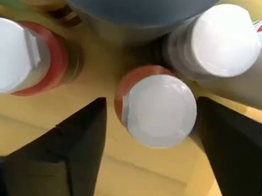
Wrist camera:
So is the red bottle near 0,57 left of the fingers, or right of them?
left
State the distance between the gripper fingertips and the white cap near 157,111. Use millimeters.
29 mm
For pointing straight at the red bottle near 0,57, is the needed shift up or down in the camera frame?
up
